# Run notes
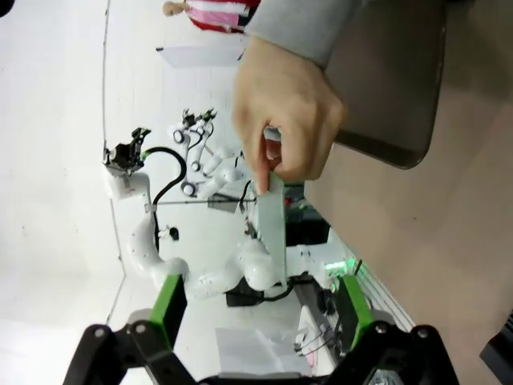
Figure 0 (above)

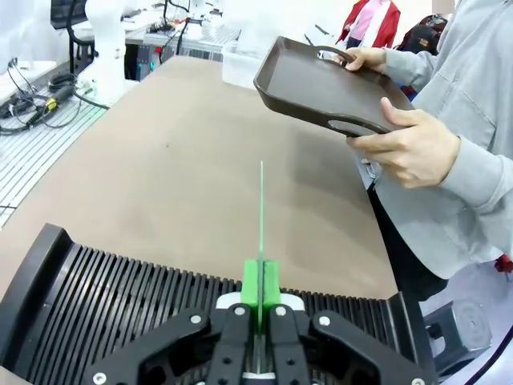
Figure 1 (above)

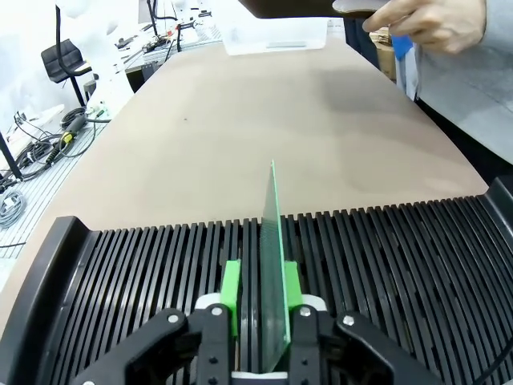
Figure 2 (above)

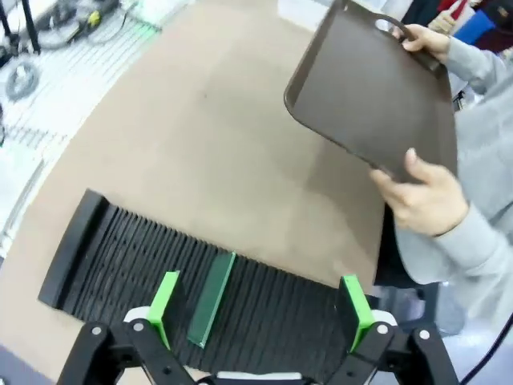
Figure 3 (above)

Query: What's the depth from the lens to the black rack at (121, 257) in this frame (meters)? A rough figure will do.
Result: Looks like 0.4 meters.
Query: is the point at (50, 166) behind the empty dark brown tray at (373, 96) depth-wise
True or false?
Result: True.
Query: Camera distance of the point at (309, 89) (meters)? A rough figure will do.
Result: It's roughly 0.4 meters from the lens.
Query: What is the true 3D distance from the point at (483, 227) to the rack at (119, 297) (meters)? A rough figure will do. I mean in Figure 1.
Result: Just about 0.5 meters.
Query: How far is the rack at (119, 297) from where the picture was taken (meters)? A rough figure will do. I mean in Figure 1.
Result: I'd say 0.3 meters.
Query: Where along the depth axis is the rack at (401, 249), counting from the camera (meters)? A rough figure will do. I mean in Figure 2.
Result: Around 0.2 meters.
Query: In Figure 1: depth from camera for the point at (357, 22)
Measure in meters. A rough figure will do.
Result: I'd say 2.4 meters.
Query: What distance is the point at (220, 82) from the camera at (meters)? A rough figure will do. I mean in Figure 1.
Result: 0.8 meters or so.
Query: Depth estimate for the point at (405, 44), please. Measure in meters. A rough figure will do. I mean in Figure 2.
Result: About 1.7 meters from the camera.
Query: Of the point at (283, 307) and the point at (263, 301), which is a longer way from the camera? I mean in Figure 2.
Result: The farther one is the point at (263, 301).
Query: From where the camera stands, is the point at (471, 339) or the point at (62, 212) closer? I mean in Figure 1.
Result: The point at (62, 212) is nearer.
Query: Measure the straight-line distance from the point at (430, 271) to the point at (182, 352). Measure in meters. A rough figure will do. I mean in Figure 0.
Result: It's about 2.9 meters.
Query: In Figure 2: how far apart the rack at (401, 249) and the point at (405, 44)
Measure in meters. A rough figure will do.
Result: It comes to 2.2 meters.
